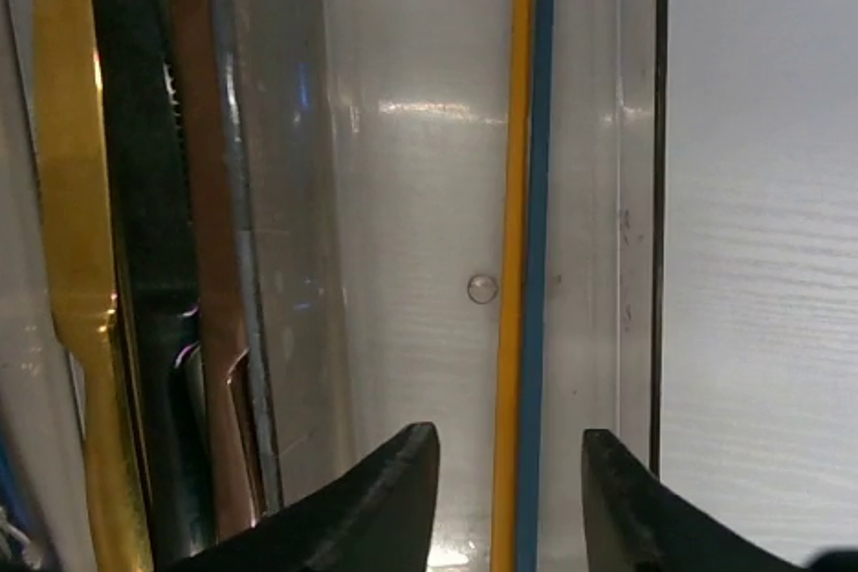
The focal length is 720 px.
1. If I add a logo on one half, which half makes it overlap the gold knife located at (68, 81), right or left?
left
2. Would the test x < width / 2 evaluate to true for the gold knife located at (68, 81)?
yes
